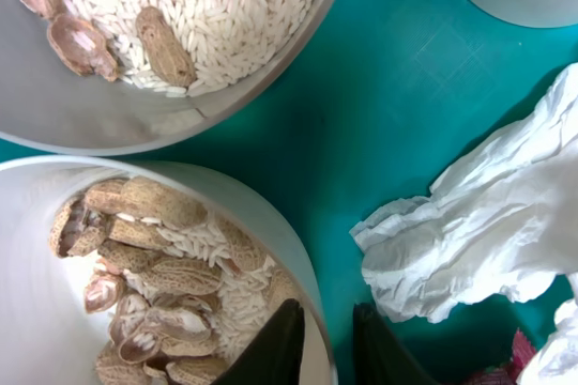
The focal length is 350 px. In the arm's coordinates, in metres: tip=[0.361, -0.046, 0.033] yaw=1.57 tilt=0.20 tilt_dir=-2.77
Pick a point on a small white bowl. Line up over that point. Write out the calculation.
Small white bowl: pixel (16, 246)
Going straight down, the gripper lands at: (333, 261)
Offset right in the image ≈ -0.098 m
Offset up in the image ≈ 0.013 m
Image right, in the arm's axes = (cos(yaw), sin(yaw)) = (cos(1.57), sin(1.57)) = (0.001, 1.000)
Image up, in the arm's axes = (-sin(yaw), cos(yaw)) = (-1.000, 0.001)
Move = offset right × image right + offset up × image up = -0.098 × (0.001, 1.000) + 0.013 × (-1.000, 0.001) = (-0.013, -0.098) m
Goal = tip + move = (0.361, -0.046) + (-0.013, -0.098) = (0.348, -0.144) m
Distance to move = √((-0.013)² + (-0.098)²) = 0.099 m
Lined up to begin with (within 0.02 m)? 0.099 ≥ 0.02, so no
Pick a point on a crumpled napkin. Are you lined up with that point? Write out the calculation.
Crumpled napkin: pixel (542, 214)
Going straight down, the gripper lands at: (333, 261)
Offset right in the image ≈ 0.063 m
Offset up in the image ≈ 0.025 m
Image right, in the arm's axes = (cos(yaw), sin(yaw)) = (cos(1.57), sin(1.57)) = (0.001, 1.000)
Image up, in the arm's axes = (-sin(yaw), cos(yaw)) = (-1.000, 0.001)
Move = offset right × image right + offset up × image up = 0.063 × (0.001, 1.000) + 0.025 × (-1.000, 0.001) = (-0.025, 0.063) m
Goal = tip + move = (0.361, -0.046) + (-0.025, 0.063) = (0.336, 0.017) m
Distance to move = √((-0.025)² + 0.063²) = 0.068 m
Lined up (within 0.02 m)? 0.068 ≥ 0.02, so no
